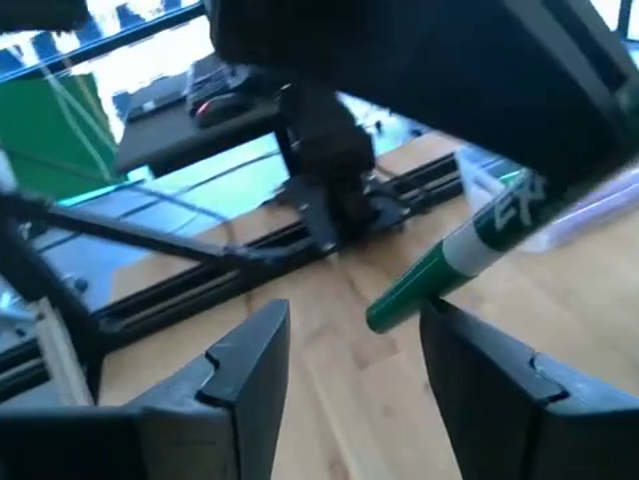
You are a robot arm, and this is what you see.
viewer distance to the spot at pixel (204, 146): 86.1 cm
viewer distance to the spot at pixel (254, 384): 6.8 cm
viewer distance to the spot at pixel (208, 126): 87.5 cm
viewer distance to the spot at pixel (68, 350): 46.7 cm
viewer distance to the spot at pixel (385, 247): 53.9 cm
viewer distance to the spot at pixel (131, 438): 3.5 cm
